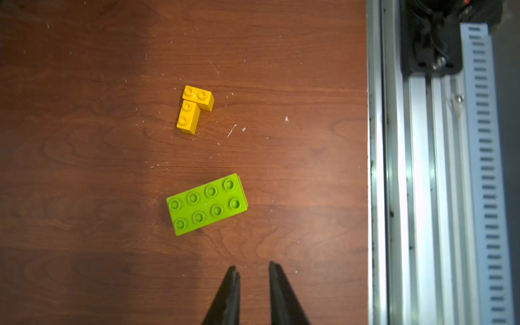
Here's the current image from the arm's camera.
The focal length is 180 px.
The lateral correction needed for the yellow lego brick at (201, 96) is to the left.
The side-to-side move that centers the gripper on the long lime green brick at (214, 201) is 1.6 in left.
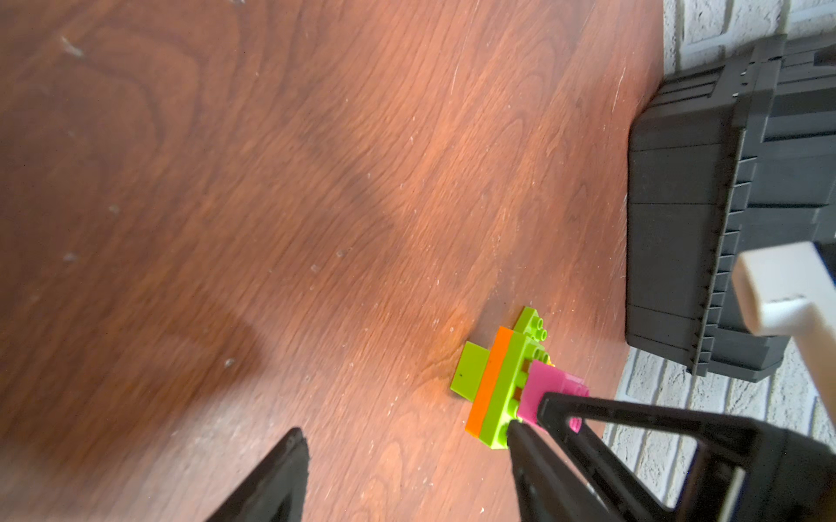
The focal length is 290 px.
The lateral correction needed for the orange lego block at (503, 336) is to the right.
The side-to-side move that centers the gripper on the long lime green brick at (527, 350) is 2.8 in right.
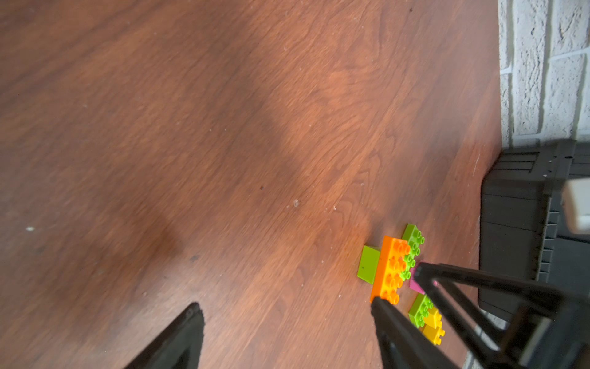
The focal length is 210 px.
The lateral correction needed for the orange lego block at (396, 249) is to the right.
